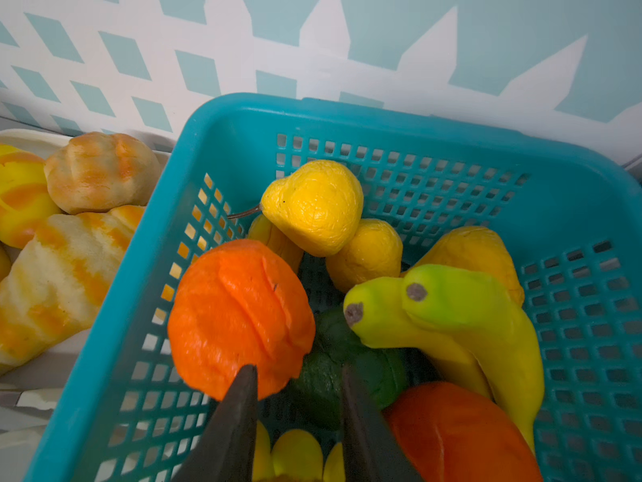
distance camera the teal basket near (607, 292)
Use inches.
Maybe 6 in.

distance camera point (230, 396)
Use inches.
Maybe 3 in.

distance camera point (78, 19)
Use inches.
Maybe 7 in.

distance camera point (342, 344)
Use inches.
Maybe 6 in.

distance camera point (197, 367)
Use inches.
Maybe 4 in.

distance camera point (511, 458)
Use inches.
Maybe 5 in.

